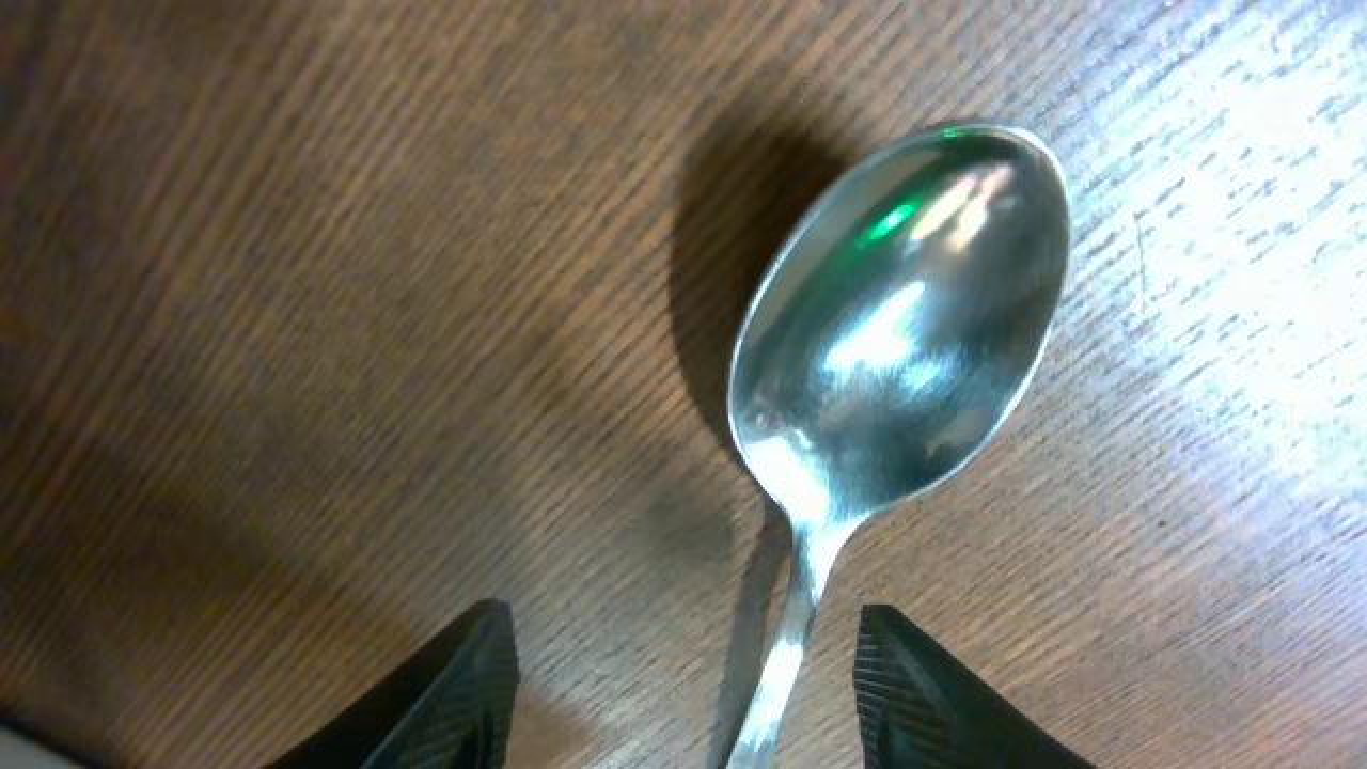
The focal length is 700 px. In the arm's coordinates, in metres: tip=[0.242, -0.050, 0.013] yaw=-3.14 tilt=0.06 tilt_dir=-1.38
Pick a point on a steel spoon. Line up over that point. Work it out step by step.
Steel spoon: at (885, 355)
Spot straight below the gripper: (679, 527)
Error right in the picture ≈ 0.028 m
Error up in the picture ≈ 0.035 m
Picture right, in the arm's axes = (cos(yaw), sin(yaw)) = (cos(-3.14), sin(-3.14)) = (-1.000, -0.002)
Picture up, in the arm's axes = (-sin(yaw), cos(yaw)) = (0.002, -1.000)
Move = error right × picture right + error up × picture up = 0.028 × (-1.000, -0.002) + 0.035 × (0.002, -1.000) = (-0.028, -0.035) m
Target = tip + move = (0.242, -0.050) + (-0.028, -0.035) = (0.214, -0.085) m
Length of the move = √((-0.028)² + (-0.035)²) = 0.045 m
Already lined up (within 0.02 m)? 0.045 ≥ 0.02, so no
